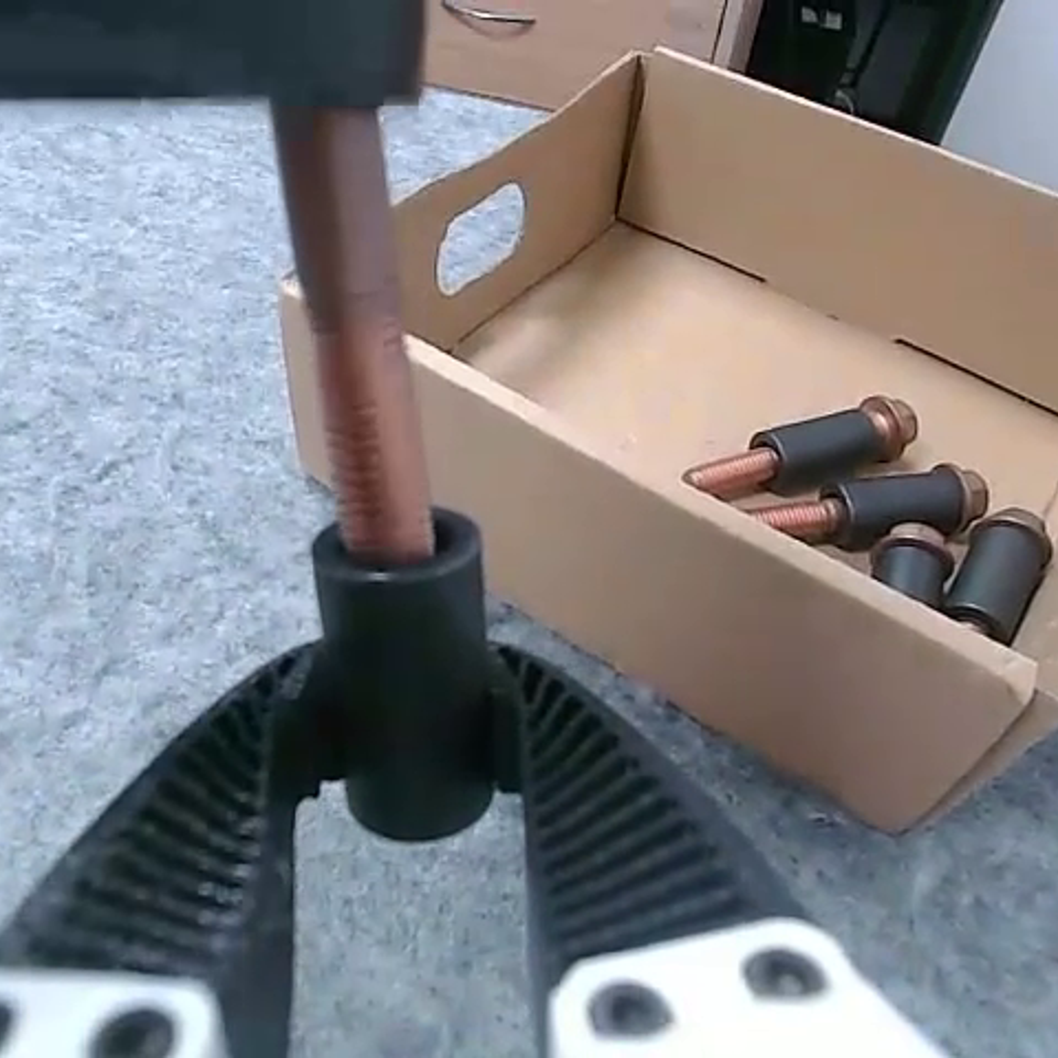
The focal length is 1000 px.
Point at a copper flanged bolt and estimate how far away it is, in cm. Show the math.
Location: (794, 457)
Edge pixels: (792, 423), (812, 486)
Size in the image = sqrt((812 - 792)^2 + (486 - 423)^2) = 66 px
True size: about 1.9 cm
Distance = focal length * true size / size in the image = 1000 * 1.9 / 66 = 28.8 cm
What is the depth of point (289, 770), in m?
0.110
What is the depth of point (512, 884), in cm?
21.7
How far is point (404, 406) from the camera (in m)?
0.109
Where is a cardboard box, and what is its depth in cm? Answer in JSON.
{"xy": [741, 258], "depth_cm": 37.1}
